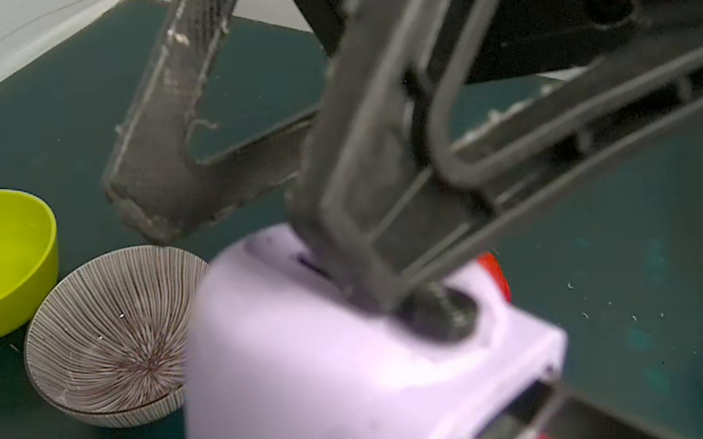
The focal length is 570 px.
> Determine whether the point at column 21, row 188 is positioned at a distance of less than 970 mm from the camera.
yes
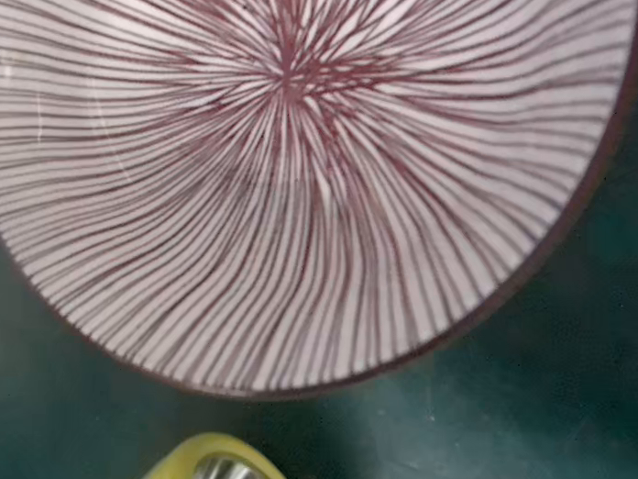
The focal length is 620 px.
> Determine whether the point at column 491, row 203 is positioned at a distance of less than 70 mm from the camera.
no
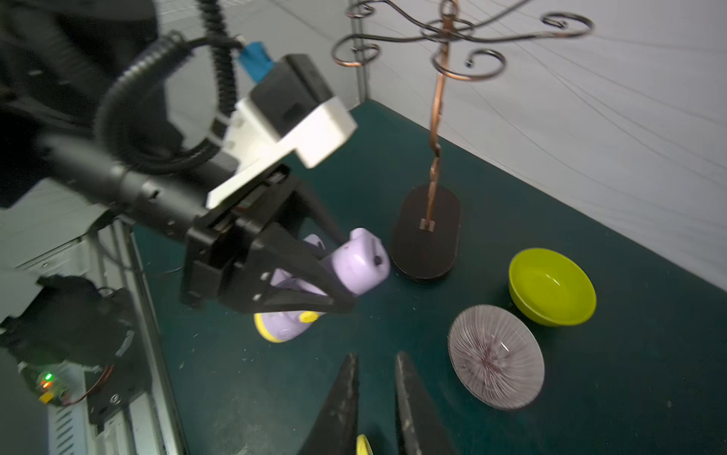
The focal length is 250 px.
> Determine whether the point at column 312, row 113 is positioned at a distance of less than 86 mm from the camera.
no
